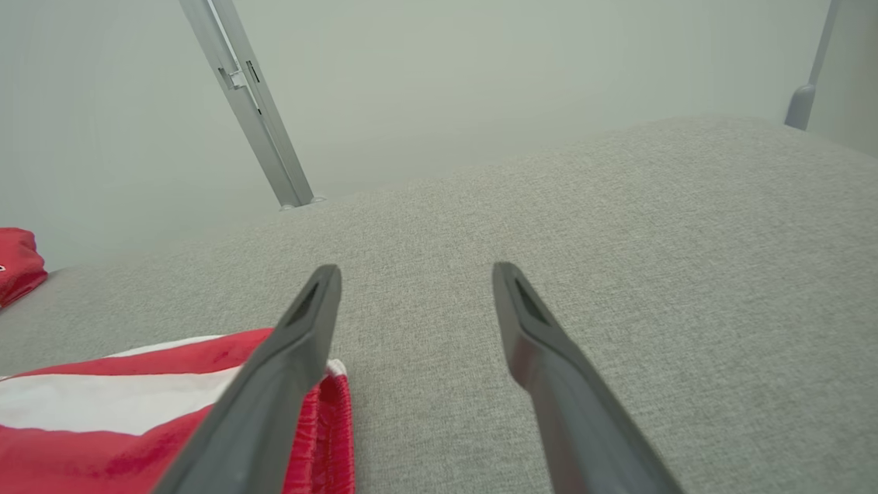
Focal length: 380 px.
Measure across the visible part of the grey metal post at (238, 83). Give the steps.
Actual size: about 7.6 cm
Opposite edges: (222, 91), (261, 73)
Size in the image = sqrt((261 - 222)^2 + (91 - 73)^2) = 43 px
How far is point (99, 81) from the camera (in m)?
0.636
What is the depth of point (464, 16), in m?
0.595
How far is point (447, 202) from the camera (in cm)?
35.6
